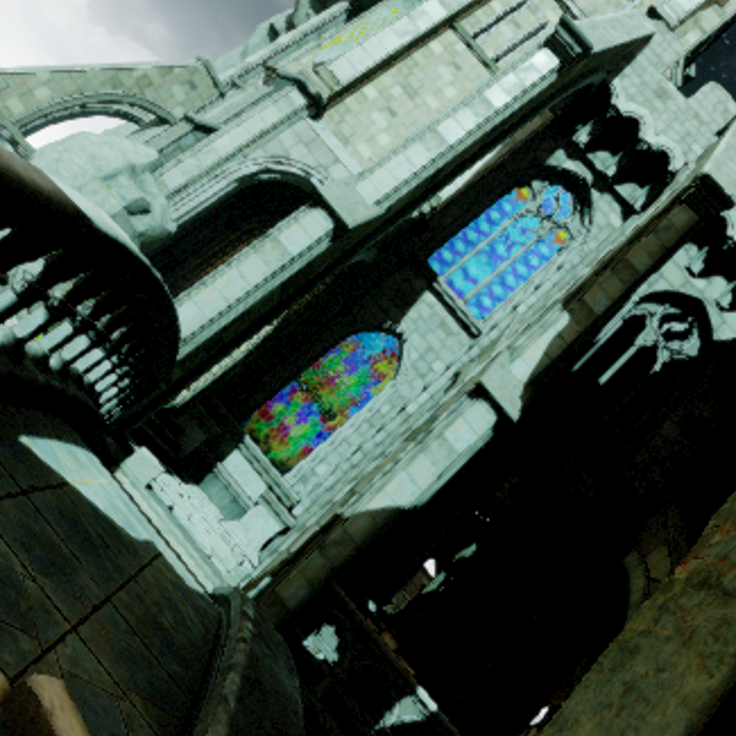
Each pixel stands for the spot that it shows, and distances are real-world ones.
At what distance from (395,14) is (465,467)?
1277 centimetres

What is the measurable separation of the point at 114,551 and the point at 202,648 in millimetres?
1088

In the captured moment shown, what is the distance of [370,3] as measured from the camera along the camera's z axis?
25981 millimetres

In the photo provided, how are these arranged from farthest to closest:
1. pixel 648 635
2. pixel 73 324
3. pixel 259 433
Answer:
pixel 259 433 > pixel 73 324 > pixel 648 635

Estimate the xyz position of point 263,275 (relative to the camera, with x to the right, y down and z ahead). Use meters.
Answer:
(-1.67, -1.60, 11.91)

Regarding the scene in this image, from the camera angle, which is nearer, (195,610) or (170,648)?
(170,648)

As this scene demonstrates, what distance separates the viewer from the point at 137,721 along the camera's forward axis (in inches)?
177

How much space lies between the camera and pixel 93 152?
658 inches

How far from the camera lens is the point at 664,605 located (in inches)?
124

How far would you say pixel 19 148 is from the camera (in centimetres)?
2096

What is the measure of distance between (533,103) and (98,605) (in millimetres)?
13163

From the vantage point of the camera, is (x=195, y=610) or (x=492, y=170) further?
(x=492, y=170)

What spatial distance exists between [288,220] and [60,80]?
14.7 metres

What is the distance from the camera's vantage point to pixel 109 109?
2844cm

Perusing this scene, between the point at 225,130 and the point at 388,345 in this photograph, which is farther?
the point at 388,345

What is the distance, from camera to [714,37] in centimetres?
2374

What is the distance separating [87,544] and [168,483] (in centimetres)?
841

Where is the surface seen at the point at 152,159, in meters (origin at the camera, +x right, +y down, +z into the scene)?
(-5.16, -5.15, 17.48)

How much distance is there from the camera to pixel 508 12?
20265mm

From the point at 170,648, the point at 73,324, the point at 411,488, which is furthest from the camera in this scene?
the point at 411,488

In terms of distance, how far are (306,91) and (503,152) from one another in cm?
551

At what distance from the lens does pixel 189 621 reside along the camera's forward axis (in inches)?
262

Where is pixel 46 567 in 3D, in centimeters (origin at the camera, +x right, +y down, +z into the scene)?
(-193, 115, 484)
